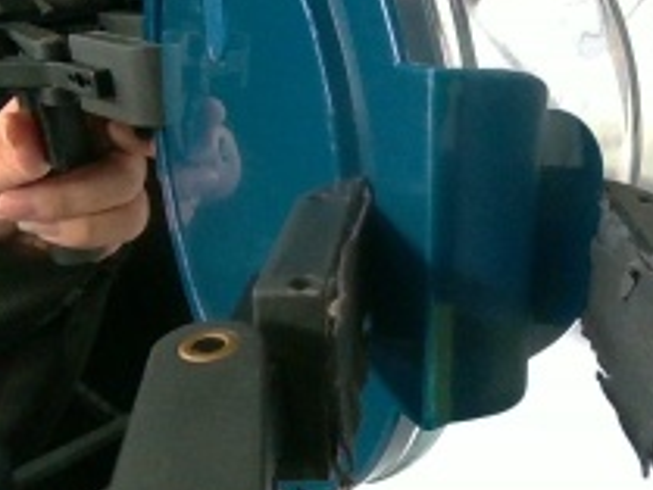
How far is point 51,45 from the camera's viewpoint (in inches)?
8.39

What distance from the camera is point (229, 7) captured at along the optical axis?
162mm

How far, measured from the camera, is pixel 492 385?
0.093 meters

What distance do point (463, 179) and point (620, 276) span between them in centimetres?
2.4

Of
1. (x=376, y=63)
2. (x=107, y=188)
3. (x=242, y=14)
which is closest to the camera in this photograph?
(x=376, y=63)

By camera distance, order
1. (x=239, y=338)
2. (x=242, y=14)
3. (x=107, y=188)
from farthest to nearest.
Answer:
(x=107, y=188) → (x=242, y=14) → (x=239, y=338)

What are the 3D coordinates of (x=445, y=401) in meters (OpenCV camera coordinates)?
(0.016, 0.021, 0.092)

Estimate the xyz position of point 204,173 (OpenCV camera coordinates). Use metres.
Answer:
(-0.035, -0.021, 0.204)

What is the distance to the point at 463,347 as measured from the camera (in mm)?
91

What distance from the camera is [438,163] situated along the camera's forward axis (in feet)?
0.277

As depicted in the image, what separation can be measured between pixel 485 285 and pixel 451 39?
34 millimetres

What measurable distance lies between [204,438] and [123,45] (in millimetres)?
165

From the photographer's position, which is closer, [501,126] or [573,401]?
[501,126]

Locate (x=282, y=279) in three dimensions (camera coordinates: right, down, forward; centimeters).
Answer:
(-0.4, 0.4, 7.3)

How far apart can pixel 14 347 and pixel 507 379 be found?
1.150 ft

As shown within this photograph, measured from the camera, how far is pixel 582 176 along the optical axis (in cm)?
9.6

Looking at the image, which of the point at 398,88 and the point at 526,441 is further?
the point at 526,441

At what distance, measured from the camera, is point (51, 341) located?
1.302 ft

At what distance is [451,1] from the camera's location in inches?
3.55

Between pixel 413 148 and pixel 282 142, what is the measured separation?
6.4 cm

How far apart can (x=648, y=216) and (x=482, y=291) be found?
24 mm

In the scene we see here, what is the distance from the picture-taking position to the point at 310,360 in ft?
0.237

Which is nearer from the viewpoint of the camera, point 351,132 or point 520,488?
point 351,132
